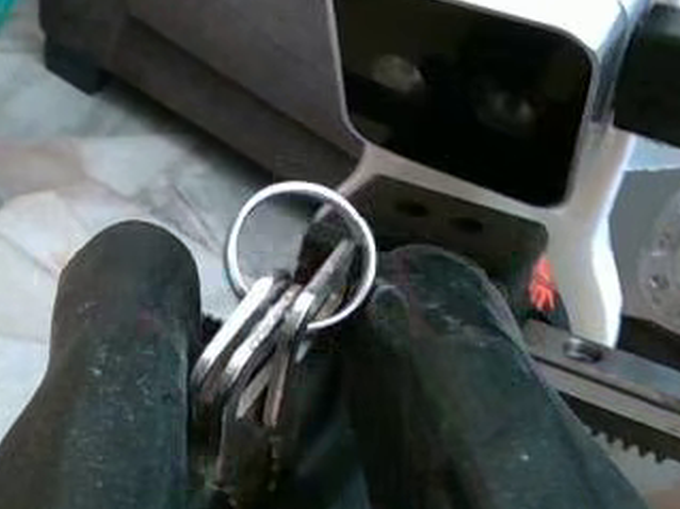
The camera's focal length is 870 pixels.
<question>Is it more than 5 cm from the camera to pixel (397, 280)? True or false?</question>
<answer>True.</answer>
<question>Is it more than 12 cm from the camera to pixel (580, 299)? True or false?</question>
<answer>True.</answer>
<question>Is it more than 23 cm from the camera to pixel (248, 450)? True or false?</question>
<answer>False.</answer>
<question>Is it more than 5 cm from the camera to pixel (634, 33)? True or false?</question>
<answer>True.</answer>
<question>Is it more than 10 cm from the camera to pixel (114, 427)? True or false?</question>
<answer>False.</answer>
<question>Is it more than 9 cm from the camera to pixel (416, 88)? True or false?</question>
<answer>True.</answer>
